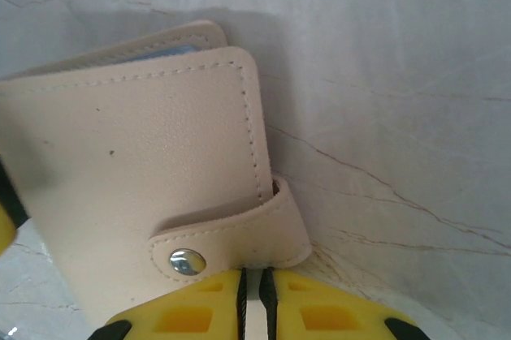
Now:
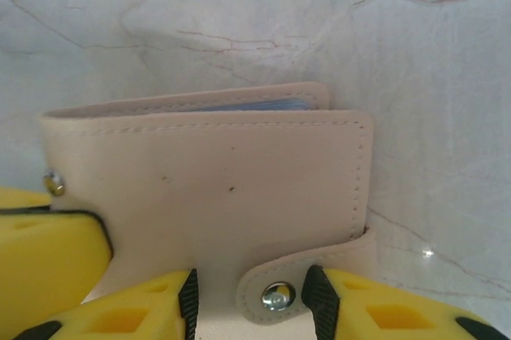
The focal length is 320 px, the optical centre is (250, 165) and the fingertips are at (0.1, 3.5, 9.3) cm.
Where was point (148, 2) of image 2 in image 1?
out of view
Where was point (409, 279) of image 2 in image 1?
[373, 232]
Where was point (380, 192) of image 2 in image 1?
[325, 128]
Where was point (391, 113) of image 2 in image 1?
[322, 25]
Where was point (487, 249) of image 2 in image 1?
[463, 190]
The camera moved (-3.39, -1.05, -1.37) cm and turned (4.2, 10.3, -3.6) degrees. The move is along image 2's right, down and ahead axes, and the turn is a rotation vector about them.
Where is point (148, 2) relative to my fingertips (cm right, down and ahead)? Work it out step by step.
Same point in image 1: out of view, so can't triangulate
Estimated depth ≈ 9.7 cm
Right of the camera = (x - centre x) * depth / focal length = (148 - 250) * 9.7 / 320 = -3.1 cm
Down from the camera = (y - centre y) * depth / focal length = (2 - 165) * 9.7 / 320 = -4.9 cm
From the fingertips = (right, down, depth) - fingertips = (-3.1, -4.9, 9.7) - (0.1, 3.5, 9.3) = (-3.2, -8.4, 0.4) cm
If I closed now, would that point be between the fingertips? no
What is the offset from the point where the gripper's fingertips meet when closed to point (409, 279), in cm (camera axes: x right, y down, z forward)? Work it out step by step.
Same point in image 1: (373, 232)
Lens distortion: small
With the camera's turn undone = (373, 232) rotated by (-4.2, -10.3, 3.6) degrees = (307, 259)
Disparity in x = 307 - 409 = -102 px
Pixels from centre = 307 - 250 = 57 px
Depth = (focal length * move right - pixels from centre * move ahead) / disparity = (320 * (-3.39) - 57 * (-1.37)) / (-102) = (-1084.8 - (-78.09)) / (-102) = -1006.71 / (-102) = 9.9 cm
Right of the camera = (x - centre x) * depth / focal length = (409 - 250) * 9.9 / 320 = 4.9 cm
Down from the camera = (y - centre y) * depth / focal length = (279 - 165) * 9.9 / 320 = 3.5 cm
From the fingertips = (right, down, depth) - fingertips = (4.9, 3.5, 9.9) - (0.1, 3.5, 9.3) = (4.8, 0.0, 0.6) cm
If I closed now, would that point be between the fingertips? maybe
